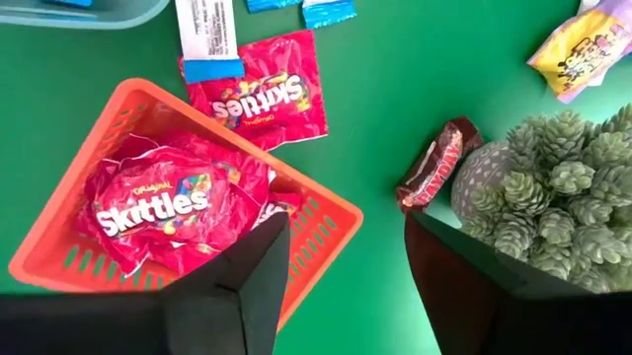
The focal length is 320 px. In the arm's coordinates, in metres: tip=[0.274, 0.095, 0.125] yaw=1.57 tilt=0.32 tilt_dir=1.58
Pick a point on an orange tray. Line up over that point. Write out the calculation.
Orange tray: pixel (60, 261)
Where the gripper would land: (291, 165)
Error right in the picture ≈ -0.121 m
Error up in the picture ≈ -0.042 m
Picture right, in the arm's axes = (cos(yaw), sin(yaw)) = (cos(1.57), sin(1.57)) = (0.001, 1.000)
Picture up, in the arm's axes = (-sin(yaw), cos(yaw)) = (-1.000, 0.001)
Move = error right × picture right + error up × picture up = -0.121 × (0.001, 1.000) + (-0.042) × (-1.000, 0.001) = (0.042, -0.121) m
Goal = tip + move = (0.274, 0.095) + (0.042, -0.121) = (0.316, -0.026) m
Distance to move = √(0.042² + (-0.121)²) = 0.128 m
Already lined up (within 0.02 m)? 0.128 ≥ 0.02, so no
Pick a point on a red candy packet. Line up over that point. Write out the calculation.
Red candy packet: pixel (267, 104)
Where the gripper would land: (291, 165)
Error right in the picture ≈ -0.004 m
Error up in the picture ≈ 0.028 m
Picture right, in the arm's axes = (cos(yaw), sin(yaw)) = (cos(1.57), sin(1.57)) = (0.001, 1.000)
Picture up, in the arm's axes = (-sin(yaw), cos(yaw)) = (-1.000, 0.001)
Move = error right × picture right + error up × picture up = -0.004 × (0.001, 1.000) + 0.028 × (-1.000, 0.001) = (-0.028, -0.004) m
Goal = tip + move = (0.274, 0.095) + (-0.028, -0.004) = (0.246, 0.091) m
Distance to move = √((-0.028)² + (-0.004)²) = 0.028 m
Already lined up (within 0.02 m)? 0.028 ≥ 0.02, so no
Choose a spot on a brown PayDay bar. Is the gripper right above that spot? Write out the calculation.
Brown PayDay bar: pixel (459, 139)
Where the gripper would land: (291, 165)
Error right in the picture ≈ 0.154 m
Error up in the picture ≈ -0.008 m, after correcting for the viewing angle (in raw pixels, the point is above the landing spot)
Picture right, in the arm's axes = (cos(yaw), sin(yaw)) = (cos(1.57), sin(1.57)) = (0.001, 1.000)
Picture up, in the arm's axes = (-sin(yaw), cos(yaw)) = (-1.000, 0.001)
Move = error right × picture right + error up × picture up = 0.154 × (0.001, 1.000) + (-0.008) × (-1.000, 0.001) = (0.008, 0.154) m
Goal = tip + move = (0.274, 0.095) + (0.008, 0.154) = (0.282, 0.249) m
Distance to move = √(0.008² + 0.154²) = 0.154 m
Lined up (within 0.02 m)? 0.154 ≥ 0.02, so no
